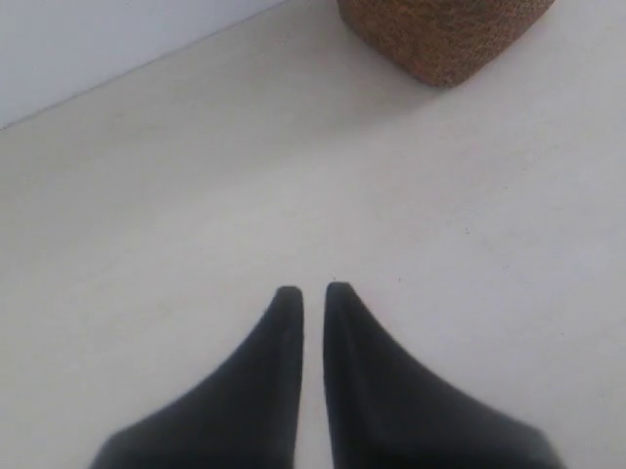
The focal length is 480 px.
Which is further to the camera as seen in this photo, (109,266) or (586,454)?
(109,266)

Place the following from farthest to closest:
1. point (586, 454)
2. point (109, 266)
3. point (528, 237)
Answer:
point (109, 266) > point (528, 237) > point (586, 454)

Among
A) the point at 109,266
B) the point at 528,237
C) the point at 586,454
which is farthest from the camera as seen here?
the point at 109,266

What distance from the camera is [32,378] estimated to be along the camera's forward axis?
16.75 inches

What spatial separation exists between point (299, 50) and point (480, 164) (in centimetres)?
23.9

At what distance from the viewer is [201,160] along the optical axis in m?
0.496

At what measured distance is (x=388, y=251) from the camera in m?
0.408

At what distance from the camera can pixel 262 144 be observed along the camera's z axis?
1.603 feet

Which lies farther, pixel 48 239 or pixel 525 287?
pixel 48 239

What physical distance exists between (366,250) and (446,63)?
0.183m

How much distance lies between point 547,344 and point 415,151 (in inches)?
7.61

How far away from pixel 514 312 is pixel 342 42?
1.075 ft

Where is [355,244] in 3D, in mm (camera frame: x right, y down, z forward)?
(39, 28, 417)

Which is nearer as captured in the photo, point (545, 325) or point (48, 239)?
point (545, 325)

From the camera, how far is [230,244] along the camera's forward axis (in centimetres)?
44.4

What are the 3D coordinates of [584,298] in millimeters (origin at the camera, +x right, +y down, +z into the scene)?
(202, 63, 359)

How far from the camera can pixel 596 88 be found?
43.2 centimetres

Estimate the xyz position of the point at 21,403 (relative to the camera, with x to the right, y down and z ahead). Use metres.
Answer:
(-0.249, 0.163, 0.417)

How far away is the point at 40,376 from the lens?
42.4cm

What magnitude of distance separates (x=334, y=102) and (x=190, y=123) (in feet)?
0.518

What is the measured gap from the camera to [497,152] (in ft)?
1.399

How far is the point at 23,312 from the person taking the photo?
0.459 metres

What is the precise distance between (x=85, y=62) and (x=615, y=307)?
1.844 ft
